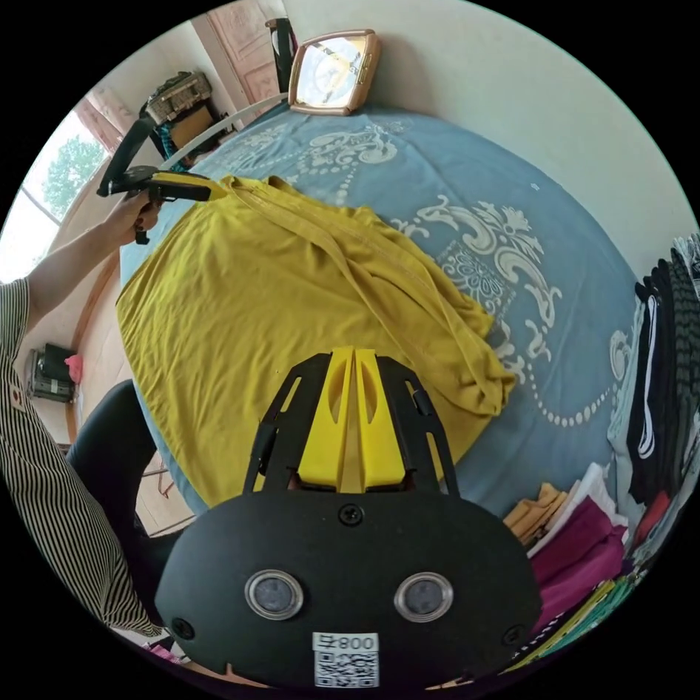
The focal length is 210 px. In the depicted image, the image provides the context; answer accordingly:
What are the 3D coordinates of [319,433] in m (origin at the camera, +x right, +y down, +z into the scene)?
(-0.011, 0.030, 0.071)

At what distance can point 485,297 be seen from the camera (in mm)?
221

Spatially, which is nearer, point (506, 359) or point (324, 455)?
point (324, 455)

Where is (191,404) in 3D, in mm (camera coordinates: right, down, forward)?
(-219, 73, 230)

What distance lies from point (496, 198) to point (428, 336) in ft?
1.02

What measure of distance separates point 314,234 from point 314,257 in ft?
0.15

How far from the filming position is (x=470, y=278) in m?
0.23

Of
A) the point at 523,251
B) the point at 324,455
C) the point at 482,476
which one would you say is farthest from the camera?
the point at 523,251

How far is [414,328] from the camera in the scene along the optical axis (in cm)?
21.3

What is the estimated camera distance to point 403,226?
0.854 ft

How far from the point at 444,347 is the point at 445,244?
151 mm

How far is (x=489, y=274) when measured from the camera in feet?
0.75

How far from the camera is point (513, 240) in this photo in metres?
0.23

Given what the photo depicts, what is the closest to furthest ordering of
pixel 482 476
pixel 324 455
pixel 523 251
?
pixel 324 455
pixel 482 476
pixel 523 251

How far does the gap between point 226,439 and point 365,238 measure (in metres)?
0.31

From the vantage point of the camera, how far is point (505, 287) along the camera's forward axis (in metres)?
0.22

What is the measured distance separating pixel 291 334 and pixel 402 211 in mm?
243

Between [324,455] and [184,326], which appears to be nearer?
[324,455]

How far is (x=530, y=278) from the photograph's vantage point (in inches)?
8.49

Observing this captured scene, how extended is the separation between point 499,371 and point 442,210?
25.0cm

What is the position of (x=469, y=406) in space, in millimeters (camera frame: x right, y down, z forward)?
(123, 57, 186)

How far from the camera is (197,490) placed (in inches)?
7.58

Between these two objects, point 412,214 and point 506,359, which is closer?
point 506,359
